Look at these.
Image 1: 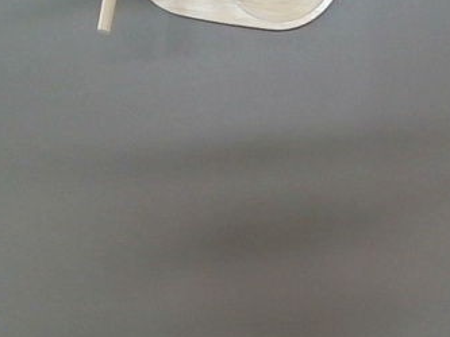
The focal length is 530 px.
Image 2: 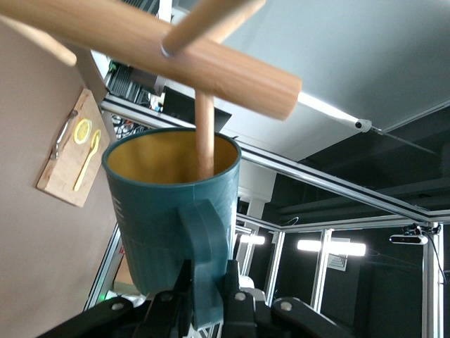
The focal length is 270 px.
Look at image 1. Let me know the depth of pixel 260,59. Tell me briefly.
22.0 in.
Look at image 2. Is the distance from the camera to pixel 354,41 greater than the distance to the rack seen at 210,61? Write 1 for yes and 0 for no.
1
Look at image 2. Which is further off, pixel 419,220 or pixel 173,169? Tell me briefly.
Pixel 419,220, by depth.
